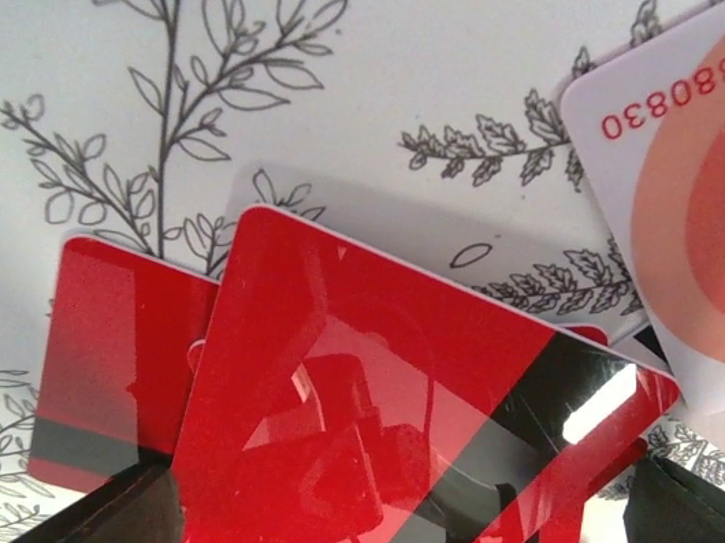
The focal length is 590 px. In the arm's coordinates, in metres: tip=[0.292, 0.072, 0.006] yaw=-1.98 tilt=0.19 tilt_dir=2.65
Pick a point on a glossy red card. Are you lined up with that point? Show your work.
Glossy red card: at (409, 419)
Where the gripper would land: (409, 495)
Offset right in the image ≈ 0.001 m
Offset up in the image ≈ 0.020 m
Image right, in the arm's axes = (cos(yaw), sin(yaw)) = (cos(-1.98), sin(-1.98)) = (-0.398, -0.917)
Image up, in the arm's axes = (-sin(yaw), cos(yaw)) = (0.917, -0.398)
Move = offset right * image right + offset up * image up = 0.001 * (-0.398, -0.917) + 0.020 * (0.917, -0.398) = (0.018, -0.009) m
New position = tip + move = (0.292, 0.072) + (0.018, -0.009) = (0.310, 0.063) m
Length of the move = sqrt(0.018^2 + (-0.009)^2) = 0.02012 m
Lined up (within 0.02 m)? 0.02012 >= 0.02, so no
